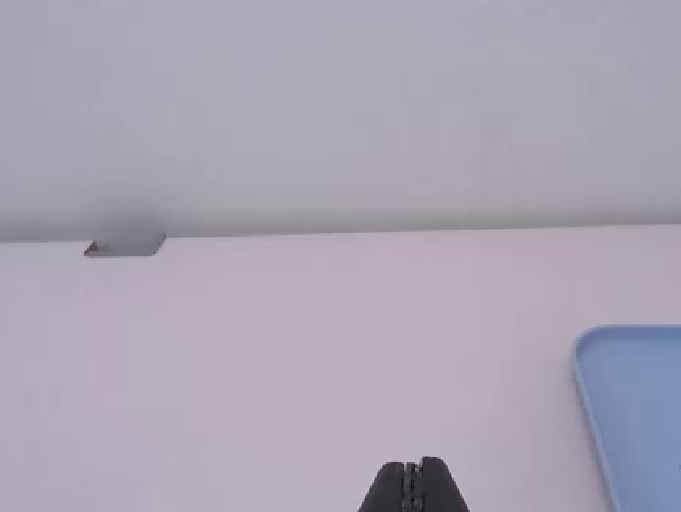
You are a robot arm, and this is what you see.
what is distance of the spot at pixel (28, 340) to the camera about 0.475 m
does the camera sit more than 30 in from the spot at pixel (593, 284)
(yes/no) no
